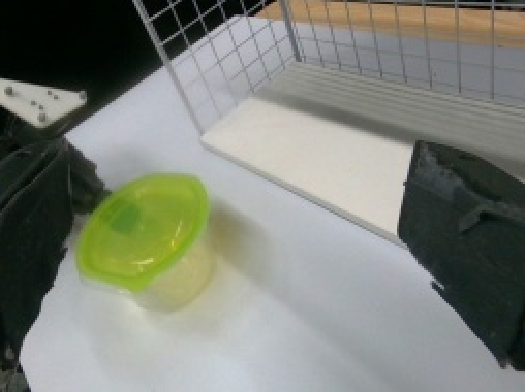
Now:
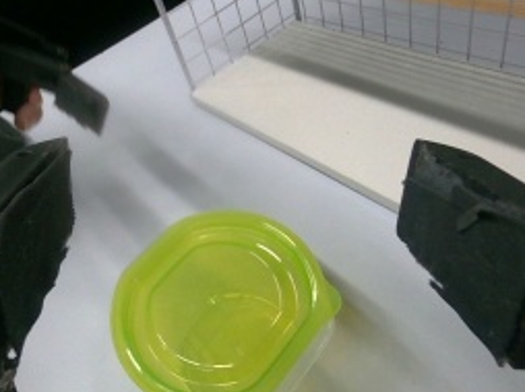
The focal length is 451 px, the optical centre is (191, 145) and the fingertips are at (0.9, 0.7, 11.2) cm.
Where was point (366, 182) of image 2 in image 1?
[368, 216]
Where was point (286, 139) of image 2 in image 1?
[291, 177]
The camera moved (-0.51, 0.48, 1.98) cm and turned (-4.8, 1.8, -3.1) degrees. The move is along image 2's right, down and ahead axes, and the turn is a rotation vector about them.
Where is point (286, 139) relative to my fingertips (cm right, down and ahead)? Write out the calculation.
In image 1: (291, 177)
Lens distortion: small
With the camera's turn undone = (291, 177) rotated by (4.8, -1.8, 3.1) degrees = (275, 144)
Shift in x = 275 - 286 = -11 px
Pixels from centre = 275 - 191 = 84 px
Depth = (focal length * move right - pixels from centre * move ahead) / shift = (451 * (-0.51) - 84 * 1.98) / (-11) = (-230.01 - 166.32) / (-11) = -396.33 / (-11) = 36.0 cm
Right of the camera = (x - centre x) * depth / focal length = (286 - 191) * 36.0 / 451 = 7.6 cm
Down from the camera = (y - centre y) * depth / focal length = (139 - 145) * 36.0 / 451 = -0.5 cm
From the fingertips = (right, down, depth) - fingertips = (7.6, -0.5, 36.0) - (0.9, 0.7, 11.2) = (6.7, -1.2, 24.8) cm
Is that point where the fingertips would close? no
